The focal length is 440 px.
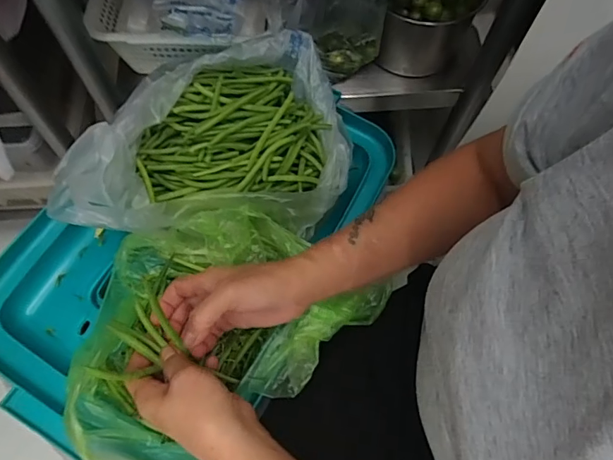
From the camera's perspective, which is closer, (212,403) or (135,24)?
(212,403)

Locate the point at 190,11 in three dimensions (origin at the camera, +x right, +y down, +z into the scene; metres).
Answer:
(-0.152, -0.287, 0.582)

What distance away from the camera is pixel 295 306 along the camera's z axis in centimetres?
38.6

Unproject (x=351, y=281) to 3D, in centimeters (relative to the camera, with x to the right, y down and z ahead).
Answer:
(4.0, 4.6, 39.1)

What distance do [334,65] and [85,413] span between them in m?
0.543

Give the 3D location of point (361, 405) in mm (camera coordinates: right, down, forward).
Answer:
(55, 176, 444)

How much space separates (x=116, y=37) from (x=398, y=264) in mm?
488

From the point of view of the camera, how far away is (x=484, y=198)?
0.379 meters

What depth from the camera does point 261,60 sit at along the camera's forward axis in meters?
0.517

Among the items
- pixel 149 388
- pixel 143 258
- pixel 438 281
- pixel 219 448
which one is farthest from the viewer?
pixel 143 258

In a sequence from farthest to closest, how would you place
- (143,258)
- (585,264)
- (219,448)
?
(143,258) → (219,448) → (585,264)

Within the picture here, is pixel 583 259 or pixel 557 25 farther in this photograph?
pixel 557 25

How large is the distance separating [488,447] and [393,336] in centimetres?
27.4

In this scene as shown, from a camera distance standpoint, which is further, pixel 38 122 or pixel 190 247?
pixel 38 122

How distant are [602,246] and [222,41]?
525 millimetres

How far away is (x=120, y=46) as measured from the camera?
621mm

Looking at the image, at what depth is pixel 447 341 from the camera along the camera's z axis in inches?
9.95

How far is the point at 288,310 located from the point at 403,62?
493 mm

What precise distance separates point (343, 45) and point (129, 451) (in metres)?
0.564

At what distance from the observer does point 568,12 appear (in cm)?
40.4

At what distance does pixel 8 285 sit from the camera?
0.467m

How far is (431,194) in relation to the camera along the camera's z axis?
0.385 meters

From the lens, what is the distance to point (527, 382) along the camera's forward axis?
8.58 inches
